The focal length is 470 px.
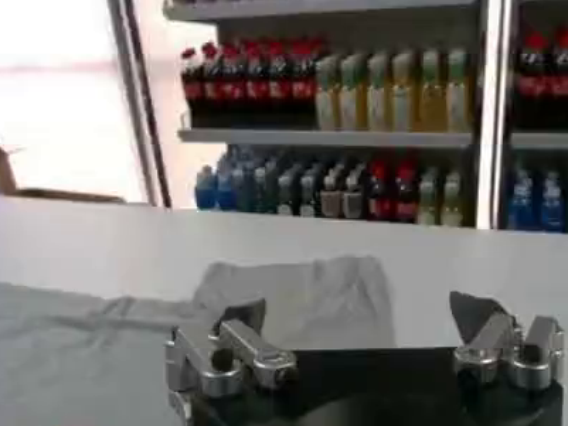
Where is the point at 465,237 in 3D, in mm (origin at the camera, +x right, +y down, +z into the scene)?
(203, 27, 504)

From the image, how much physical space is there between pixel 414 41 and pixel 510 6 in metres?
0.528

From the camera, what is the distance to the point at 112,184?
2556 millimetres

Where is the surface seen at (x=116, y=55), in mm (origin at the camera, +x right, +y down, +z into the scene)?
(-742, -708, 2223)

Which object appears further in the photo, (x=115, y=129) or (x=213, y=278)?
(x=115, y=129)

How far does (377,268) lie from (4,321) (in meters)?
0.347

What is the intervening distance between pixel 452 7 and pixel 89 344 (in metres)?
1.384

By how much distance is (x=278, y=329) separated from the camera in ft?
1.305

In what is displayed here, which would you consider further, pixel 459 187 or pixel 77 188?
pixel 77 188

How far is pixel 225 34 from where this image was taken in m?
1.705

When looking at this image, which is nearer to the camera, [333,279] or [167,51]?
[333,279]

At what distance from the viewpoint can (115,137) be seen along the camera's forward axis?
7.991 ft

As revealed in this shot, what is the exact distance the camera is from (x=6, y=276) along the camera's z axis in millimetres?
549

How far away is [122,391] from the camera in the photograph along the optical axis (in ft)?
1.151

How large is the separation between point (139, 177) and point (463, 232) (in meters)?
2.156

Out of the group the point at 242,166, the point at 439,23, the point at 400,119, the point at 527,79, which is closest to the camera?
the point at 527,79

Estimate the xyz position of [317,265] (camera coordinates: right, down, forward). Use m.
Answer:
(0.036, 0.054, 0.486)

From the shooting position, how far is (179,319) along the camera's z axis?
1.401 feet

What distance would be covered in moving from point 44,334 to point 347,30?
1.355 metres

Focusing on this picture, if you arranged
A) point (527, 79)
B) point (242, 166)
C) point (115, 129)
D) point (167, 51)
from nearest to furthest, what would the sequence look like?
point (527, 79) → point (242, 166) → point (167, 51) → point (115, 129)

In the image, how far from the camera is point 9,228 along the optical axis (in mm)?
685

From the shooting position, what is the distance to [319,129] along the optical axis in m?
1.347

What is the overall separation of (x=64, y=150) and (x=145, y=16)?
90.0cm
